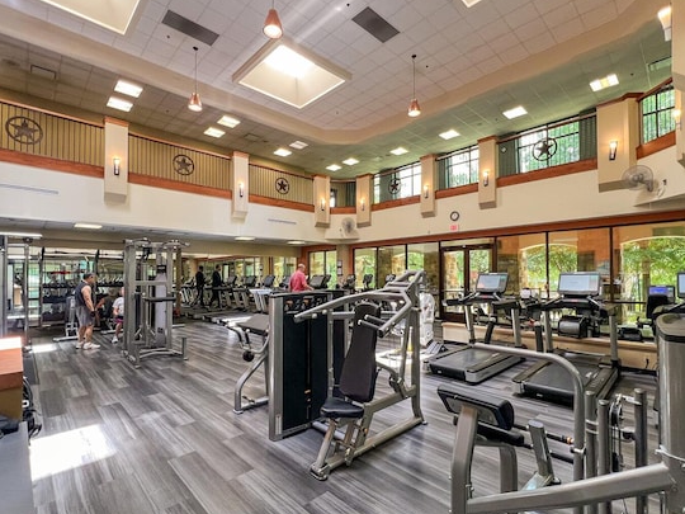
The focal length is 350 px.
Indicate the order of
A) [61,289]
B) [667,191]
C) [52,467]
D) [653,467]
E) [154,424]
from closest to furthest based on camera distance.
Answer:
1. [653,467]
2. [52,467]
3. [154,424]
4. [667,191]
5. [61,289]

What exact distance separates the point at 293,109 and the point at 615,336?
28.3ft

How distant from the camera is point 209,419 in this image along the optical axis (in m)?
3.75

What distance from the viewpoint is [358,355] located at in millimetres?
3099

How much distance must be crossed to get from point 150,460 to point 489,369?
4419 mm

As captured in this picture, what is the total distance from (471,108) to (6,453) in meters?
9.77

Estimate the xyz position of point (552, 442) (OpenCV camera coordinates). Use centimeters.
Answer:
(187, 164, 318)

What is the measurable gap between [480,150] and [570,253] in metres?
3.34

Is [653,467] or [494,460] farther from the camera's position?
[494,460]

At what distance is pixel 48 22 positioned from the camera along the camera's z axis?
638cm

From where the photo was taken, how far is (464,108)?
8752 millimetres

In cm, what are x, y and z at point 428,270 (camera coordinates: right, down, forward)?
(270, 42, 1112)

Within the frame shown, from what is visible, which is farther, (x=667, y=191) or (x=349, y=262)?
(x=349, y=262)

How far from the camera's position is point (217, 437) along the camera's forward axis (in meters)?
3.35

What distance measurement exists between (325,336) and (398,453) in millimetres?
1224

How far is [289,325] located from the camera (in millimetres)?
3374

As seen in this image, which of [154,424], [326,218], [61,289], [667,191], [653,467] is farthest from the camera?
[326,218]

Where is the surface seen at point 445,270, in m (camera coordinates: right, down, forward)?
(3.13, 0.40, 10.68)

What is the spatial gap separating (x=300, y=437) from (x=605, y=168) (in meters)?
7.61

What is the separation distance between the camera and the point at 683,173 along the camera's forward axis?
5626 mm

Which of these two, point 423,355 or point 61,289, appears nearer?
point 423,355

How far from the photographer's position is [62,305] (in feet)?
31.6

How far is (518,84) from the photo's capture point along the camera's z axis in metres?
7.59
